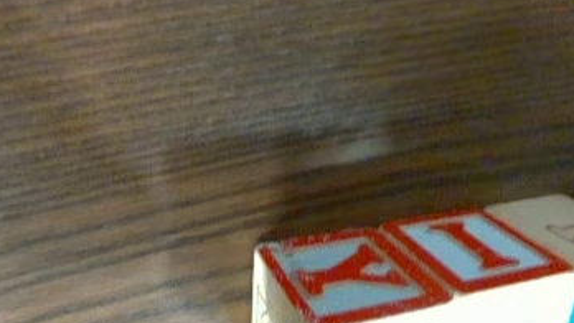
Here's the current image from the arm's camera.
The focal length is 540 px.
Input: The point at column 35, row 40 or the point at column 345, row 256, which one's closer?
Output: the point at column 35, row 40
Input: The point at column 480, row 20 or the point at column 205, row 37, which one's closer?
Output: the point at column 205, row 37
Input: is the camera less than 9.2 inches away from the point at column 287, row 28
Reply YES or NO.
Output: YES
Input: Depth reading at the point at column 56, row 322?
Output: around 4.1 inches
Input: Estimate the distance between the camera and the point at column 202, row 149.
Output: around 4.1 inches
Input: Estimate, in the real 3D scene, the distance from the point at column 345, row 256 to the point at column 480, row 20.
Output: around 2.3 inches
